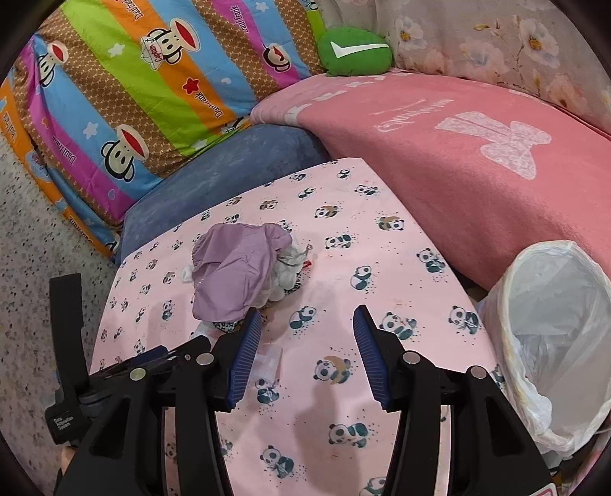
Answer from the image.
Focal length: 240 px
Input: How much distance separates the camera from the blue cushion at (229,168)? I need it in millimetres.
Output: About 640 mm
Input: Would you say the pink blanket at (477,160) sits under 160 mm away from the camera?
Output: No
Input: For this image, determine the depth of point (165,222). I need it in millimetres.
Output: About 557 mm
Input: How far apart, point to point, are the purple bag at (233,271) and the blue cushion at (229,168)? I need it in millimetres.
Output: About 539 mm
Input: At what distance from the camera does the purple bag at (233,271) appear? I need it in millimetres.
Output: About 205 mm
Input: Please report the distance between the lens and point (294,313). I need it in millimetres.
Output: About 262 mm
